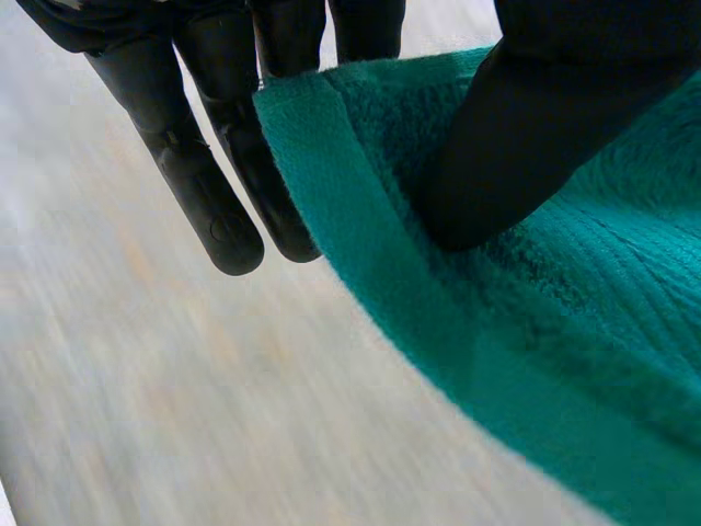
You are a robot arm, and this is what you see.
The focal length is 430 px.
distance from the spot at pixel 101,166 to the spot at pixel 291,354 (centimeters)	38
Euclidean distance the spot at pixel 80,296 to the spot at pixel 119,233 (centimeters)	9
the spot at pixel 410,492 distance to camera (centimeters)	50
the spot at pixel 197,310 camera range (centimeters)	55
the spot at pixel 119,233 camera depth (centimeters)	57
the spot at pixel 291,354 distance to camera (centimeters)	54
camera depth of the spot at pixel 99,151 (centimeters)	60
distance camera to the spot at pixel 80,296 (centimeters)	54
